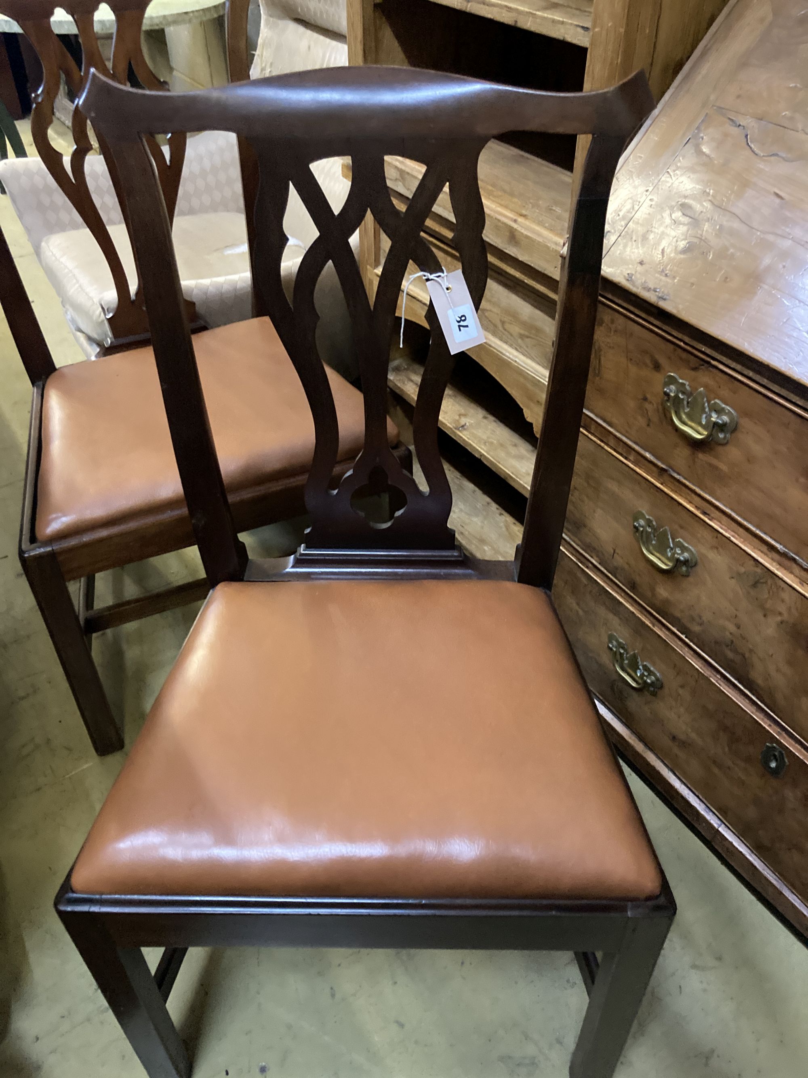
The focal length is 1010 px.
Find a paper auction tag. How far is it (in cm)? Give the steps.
Location: (455, 312)
Edges: (444, 277), (468, 347)
Span in pixels = √((468 − 444)² + (347 − 277)²) = 74 px
Real span ≈ 7.0 cm
Distance from the camera = focal length × real span / span in pixels = 1010 × 7.0 / 74 = 95.5 cm
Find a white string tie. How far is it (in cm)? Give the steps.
Location: (426, 277)
Edges: (399, 346), (441, 270)
Span in pixels = √((441 − 399)² + (346 − 270)²) = 87 px
Real span ≈ 8.2 cm
Distance from the camera = focal length × real span / span in pixels = 1010 × 8.2 / 87 = 95.2 cm
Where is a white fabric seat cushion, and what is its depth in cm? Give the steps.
Location: (195, 265)
Edges: (49, 278), (299, 259)
Span in pixels = √((299 − 49)² + (278 − 259)²) = 251 px
Real span ≈ 42.9 cm
Distance from the camera = focal length × real span / span in pixels = 1010 × 42.9 / 251 = 172.6 cm
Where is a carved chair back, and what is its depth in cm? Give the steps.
Location: (367, 140)
Edges: (336, 71), (409, 550)
Span in pixels = √((409 − 336)² + (550 − 71)²) = 485 px
Real span ≈ 43.8 cm
Distance from the camera = focal length × real span / span in pixels = 1010 × 43.8 / 485 = 91.2 cm
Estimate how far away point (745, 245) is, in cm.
99.2
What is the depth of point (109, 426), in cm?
131.1
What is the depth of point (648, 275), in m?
1.052
